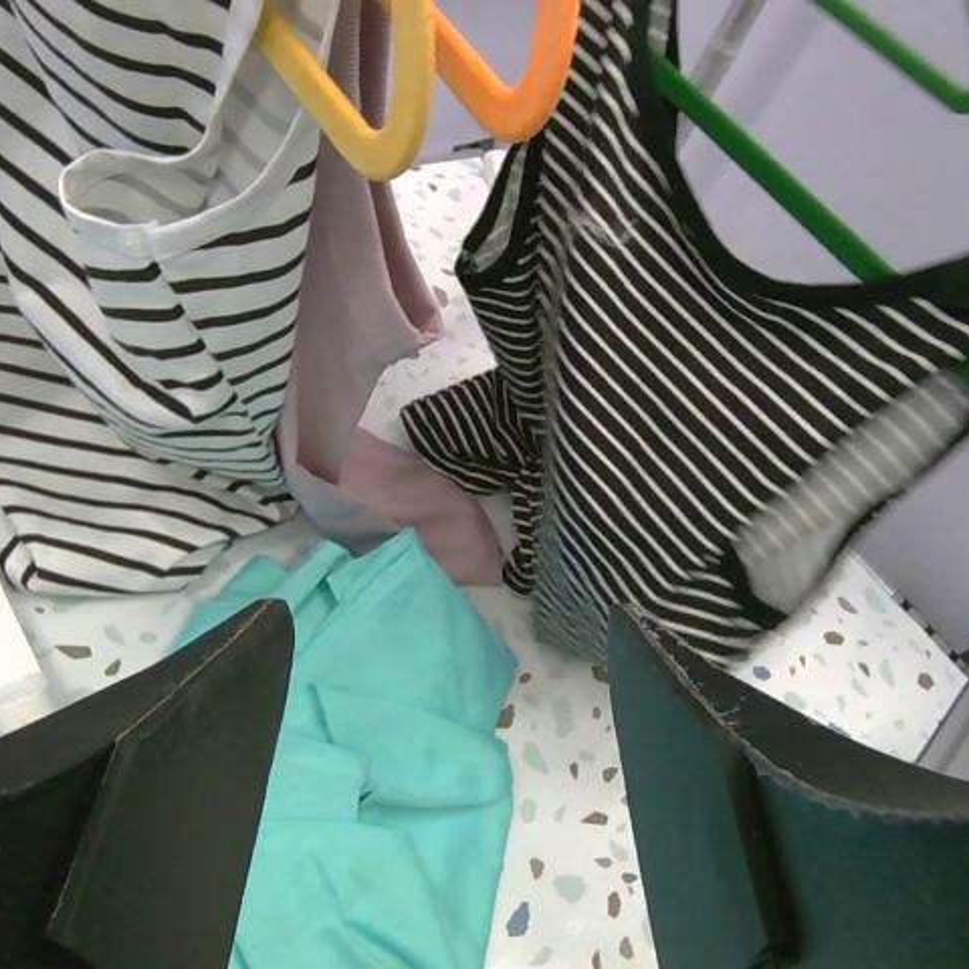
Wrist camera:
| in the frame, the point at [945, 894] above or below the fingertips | below |
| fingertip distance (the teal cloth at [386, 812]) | 31.2cm |
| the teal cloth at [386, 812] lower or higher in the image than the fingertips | lower |
